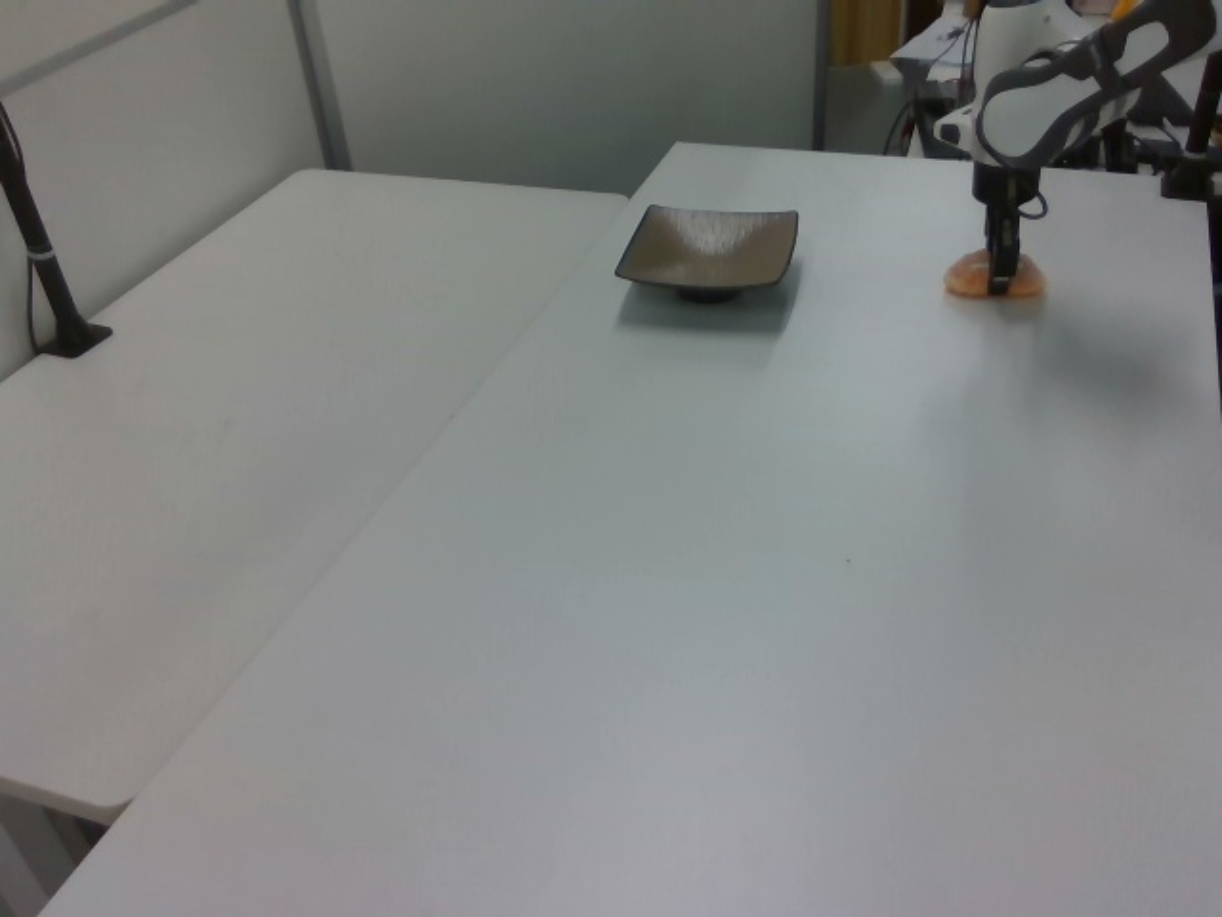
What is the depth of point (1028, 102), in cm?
114.3
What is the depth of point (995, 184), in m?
1.34
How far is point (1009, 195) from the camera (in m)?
1.34
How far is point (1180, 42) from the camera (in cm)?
102.2
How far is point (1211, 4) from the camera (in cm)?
100.1
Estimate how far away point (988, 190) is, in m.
1.35
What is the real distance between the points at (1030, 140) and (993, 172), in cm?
17.8
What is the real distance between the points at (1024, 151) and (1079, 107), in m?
0.07
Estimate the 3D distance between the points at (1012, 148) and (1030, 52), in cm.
13.0
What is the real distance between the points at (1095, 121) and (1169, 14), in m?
0.17
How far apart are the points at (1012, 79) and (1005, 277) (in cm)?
31.7
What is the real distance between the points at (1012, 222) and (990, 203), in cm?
3.5
